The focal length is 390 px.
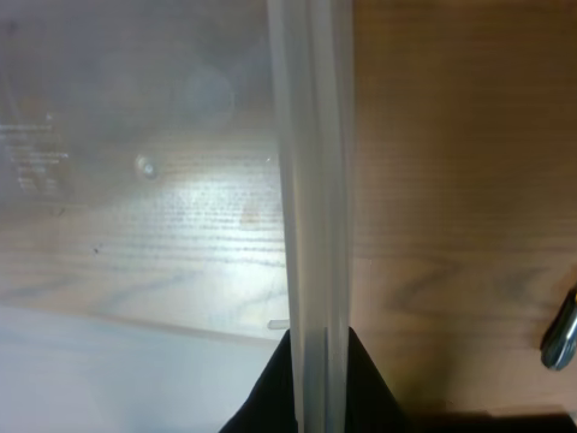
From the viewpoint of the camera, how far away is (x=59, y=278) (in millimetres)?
291

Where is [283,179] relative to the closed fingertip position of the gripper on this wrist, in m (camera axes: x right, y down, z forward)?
(-0.009, -0.058, 0.161)

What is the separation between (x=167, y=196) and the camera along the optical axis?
26.0 cm

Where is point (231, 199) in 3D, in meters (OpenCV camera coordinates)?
(-0.037, -0.012, 0.261)

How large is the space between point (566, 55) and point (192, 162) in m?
0.234

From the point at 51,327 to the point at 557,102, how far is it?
0.395 meters

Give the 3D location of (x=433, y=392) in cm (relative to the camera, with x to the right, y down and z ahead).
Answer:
(14.3, 17.4, 37.4)

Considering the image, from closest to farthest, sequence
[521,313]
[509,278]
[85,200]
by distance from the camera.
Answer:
[85,200] < [509,278] < [521,313]

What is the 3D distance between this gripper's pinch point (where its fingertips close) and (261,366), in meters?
0.270

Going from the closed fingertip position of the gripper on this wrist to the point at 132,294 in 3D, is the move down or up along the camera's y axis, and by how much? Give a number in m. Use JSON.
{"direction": "down", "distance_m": 0.024}

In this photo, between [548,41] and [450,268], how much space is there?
0.166m

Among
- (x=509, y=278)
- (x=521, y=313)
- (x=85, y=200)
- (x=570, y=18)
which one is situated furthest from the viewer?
(x=521, y=313)

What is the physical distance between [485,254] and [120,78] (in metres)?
0.274

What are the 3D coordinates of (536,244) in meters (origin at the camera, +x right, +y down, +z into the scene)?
(0.191, 0.022, 0.286)

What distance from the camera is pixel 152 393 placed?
360 mm

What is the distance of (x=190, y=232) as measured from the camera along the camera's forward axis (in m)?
0.273

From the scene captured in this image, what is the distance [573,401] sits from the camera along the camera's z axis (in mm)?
389

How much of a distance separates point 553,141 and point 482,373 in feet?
0.764

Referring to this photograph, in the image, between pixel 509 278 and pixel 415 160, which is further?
pixel 509 278

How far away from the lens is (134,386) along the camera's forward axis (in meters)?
0.354

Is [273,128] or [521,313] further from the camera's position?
[521,313]

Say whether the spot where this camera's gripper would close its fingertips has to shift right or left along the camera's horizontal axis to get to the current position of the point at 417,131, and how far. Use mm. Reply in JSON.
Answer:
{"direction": "right", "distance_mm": 75}

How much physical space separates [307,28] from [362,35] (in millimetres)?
31

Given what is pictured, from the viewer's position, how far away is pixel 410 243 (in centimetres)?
28.3

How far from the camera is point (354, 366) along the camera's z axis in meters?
0.076

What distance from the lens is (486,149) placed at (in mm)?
246
